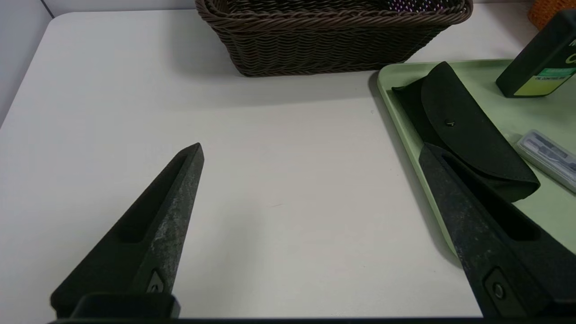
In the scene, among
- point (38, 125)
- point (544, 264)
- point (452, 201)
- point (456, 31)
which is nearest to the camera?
point (544, 264)

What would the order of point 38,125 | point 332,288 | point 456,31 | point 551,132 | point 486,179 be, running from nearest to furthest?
point 332,288 < point 486,179 < point 38,125 < point 551,132 < point 456,31

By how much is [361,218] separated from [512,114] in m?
0.26

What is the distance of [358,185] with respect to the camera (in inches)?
11.60

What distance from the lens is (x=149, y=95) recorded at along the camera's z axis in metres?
0.34

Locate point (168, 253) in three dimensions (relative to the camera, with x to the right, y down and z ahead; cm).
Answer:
(-3.3, 2.6, 8.2)

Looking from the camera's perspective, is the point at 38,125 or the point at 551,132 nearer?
the point at 38,125

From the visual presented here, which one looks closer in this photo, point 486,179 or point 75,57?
point 486,179

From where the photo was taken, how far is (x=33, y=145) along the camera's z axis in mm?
296

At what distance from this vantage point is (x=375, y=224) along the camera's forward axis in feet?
0.90

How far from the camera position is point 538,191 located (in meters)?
0.30

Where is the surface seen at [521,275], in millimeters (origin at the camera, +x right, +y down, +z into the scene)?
(55, 27, 67)

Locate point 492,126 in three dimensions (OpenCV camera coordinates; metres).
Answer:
(0.212, -0.034, 0.294)

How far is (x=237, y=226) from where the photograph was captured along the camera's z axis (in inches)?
10.40

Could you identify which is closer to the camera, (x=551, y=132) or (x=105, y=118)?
(x=105, y=118)

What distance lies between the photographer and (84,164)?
288mm

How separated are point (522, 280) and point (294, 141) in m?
0.26

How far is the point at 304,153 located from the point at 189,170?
8.46 inches

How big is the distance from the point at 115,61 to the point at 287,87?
0.732 ft

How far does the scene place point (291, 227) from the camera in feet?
0.88

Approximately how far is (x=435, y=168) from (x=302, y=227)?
175 mm

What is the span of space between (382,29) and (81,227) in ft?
1.15

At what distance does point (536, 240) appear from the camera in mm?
73
